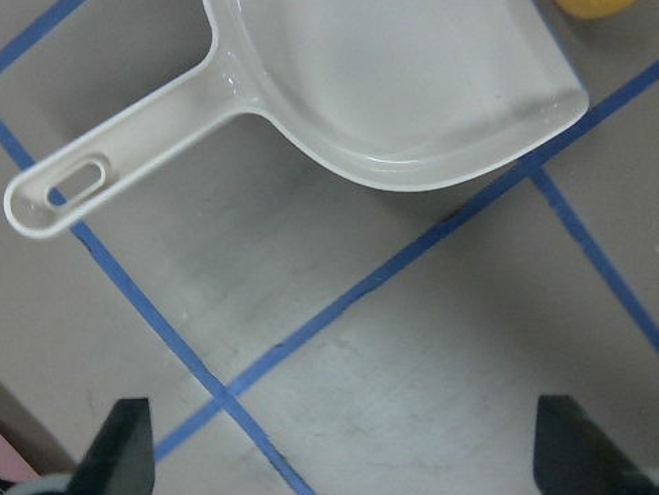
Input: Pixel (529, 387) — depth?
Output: 41.3 centimetres, roughly.
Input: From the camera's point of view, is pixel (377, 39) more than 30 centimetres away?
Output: Yes
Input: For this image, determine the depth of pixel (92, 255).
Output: 38.5 centimetres, roughly.
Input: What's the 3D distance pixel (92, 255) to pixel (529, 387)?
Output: Close to 28.5 centimetres.
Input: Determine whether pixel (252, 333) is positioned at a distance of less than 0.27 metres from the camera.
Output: No
